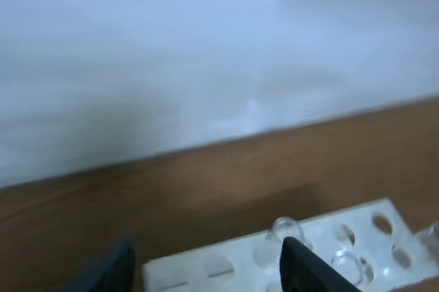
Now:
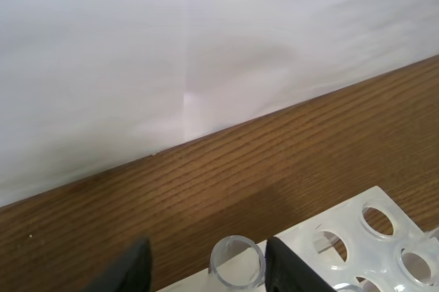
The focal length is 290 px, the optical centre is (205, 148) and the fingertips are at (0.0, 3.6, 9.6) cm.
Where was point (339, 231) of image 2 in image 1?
[352, 226]
